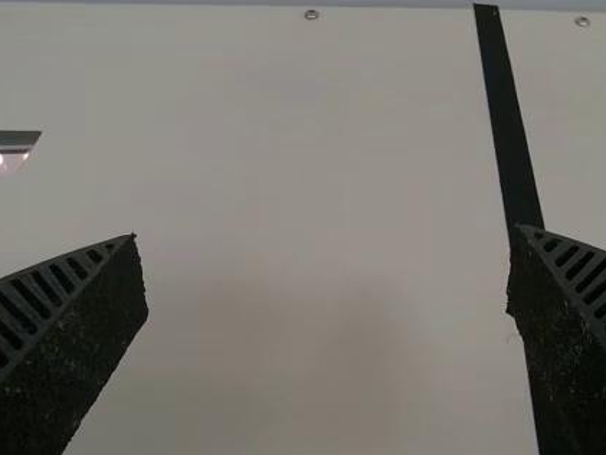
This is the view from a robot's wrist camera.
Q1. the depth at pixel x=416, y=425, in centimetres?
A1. 28.0 cm

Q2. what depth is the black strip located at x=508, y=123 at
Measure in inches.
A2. 16.7 in

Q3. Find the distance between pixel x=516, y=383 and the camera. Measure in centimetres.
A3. 28.9 cm

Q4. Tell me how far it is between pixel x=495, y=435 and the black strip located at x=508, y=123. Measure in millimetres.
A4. 248 mm

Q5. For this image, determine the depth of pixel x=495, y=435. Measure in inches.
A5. 10.7 in

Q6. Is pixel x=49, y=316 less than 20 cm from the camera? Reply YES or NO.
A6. YES

